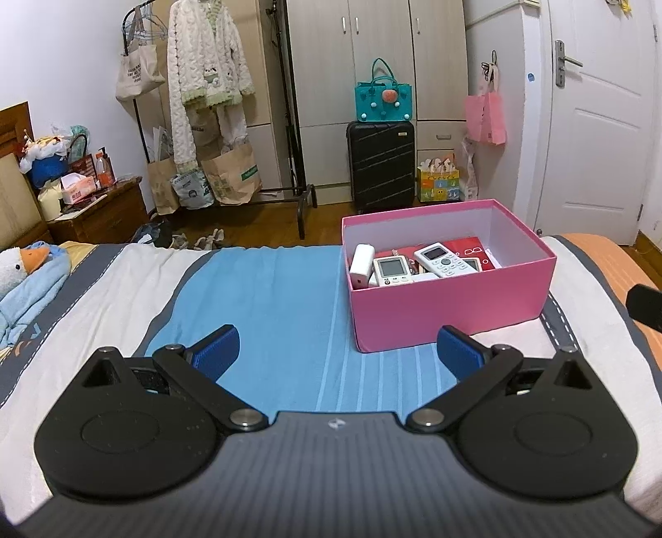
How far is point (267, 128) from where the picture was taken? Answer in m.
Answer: 1.770 m from the camera.
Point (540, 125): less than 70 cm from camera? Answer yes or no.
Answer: no
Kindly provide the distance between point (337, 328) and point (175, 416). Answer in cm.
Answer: I'd say 40.6 cm.
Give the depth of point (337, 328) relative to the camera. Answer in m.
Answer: Around 0.452 m.
